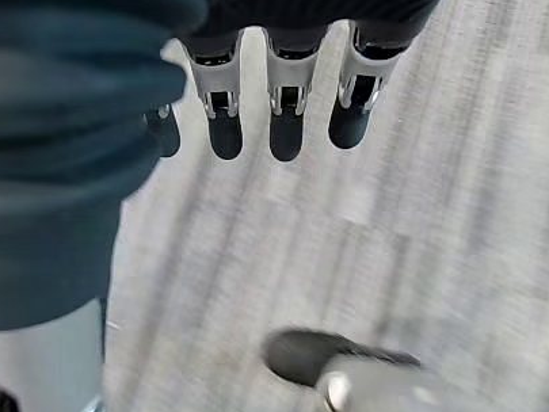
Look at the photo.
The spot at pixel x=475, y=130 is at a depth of 57.8 centimeters.
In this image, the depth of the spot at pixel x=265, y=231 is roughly 56.7 centimeters.
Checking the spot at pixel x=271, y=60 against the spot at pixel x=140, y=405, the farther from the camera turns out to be the spot at pixel x=140, y=405.
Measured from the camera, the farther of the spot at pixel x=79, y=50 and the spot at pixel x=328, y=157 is the spot at pixel x=328, y=157.
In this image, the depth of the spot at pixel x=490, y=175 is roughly 56.1 centimeters.
